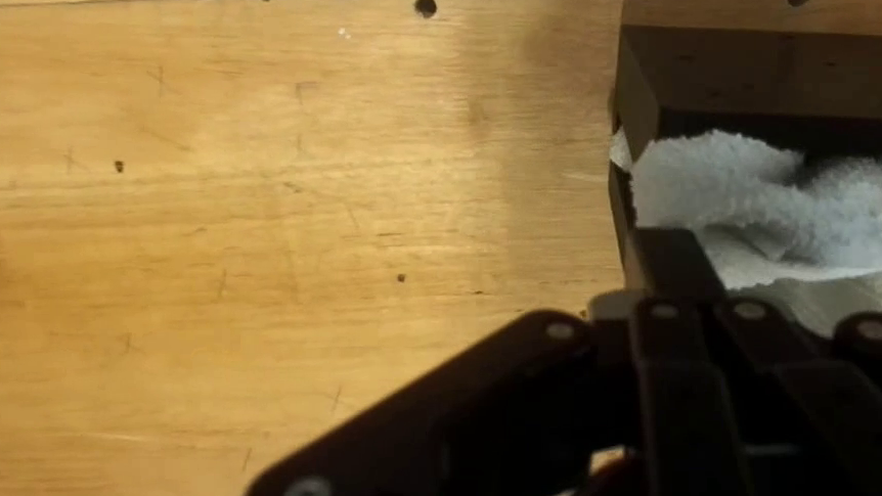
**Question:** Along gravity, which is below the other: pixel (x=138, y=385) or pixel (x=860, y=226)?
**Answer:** pixel (x=138, y=385)

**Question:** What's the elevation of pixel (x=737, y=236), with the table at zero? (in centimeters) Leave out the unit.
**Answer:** 16.6

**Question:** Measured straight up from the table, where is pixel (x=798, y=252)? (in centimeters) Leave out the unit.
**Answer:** 16.8

